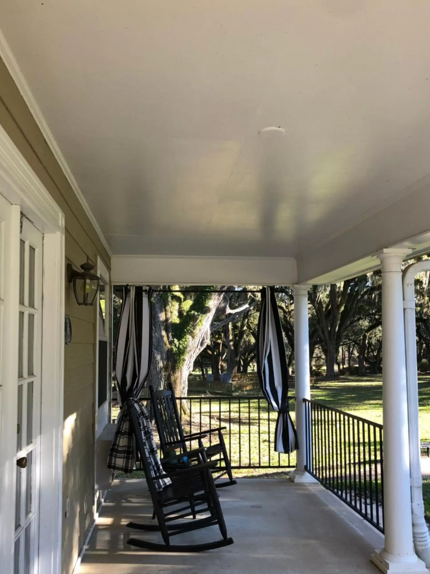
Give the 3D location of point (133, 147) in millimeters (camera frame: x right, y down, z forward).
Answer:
(-372, -634, 2210)

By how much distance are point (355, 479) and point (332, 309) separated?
1454 cm

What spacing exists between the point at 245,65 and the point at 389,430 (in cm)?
241

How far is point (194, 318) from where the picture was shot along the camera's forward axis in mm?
8301

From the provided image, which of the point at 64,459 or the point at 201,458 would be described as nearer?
the point at 64,459

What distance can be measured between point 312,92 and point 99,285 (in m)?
2.36

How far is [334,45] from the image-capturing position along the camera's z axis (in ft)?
4.84

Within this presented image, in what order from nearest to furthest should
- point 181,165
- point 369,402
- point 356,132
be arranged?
point 356,132 < point 181,165 < point 369,402

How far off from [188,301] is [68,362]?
5917mm

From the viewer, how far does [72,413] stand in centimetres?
275

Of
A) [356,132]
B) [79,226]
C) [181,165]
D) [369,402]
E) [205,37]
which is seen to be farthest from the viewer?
[369,402]

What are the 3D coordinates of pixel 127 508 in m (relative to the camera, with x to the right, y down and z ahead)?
(-0.74, 1.88, 4.00)

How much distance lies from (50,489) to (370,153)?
86.4 inches

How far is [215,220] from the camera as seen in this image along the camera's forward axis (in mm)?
3486

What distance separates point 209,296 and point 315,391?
25.5 ft

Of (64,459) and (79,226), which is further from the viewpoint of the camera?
(79,226)

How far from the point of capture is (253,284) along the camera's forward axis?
200 inches

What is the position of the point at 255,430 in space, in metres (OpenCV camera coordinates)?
(0.74, 2.65, 8.77)

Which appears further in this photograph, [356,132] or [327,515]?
[327,515]

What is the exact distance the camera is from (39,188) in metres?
1.90

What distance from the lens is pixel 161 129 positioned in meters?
2.03

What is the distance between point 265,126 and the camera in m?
1.99

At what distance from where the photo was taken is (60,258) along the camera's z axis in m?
2.38
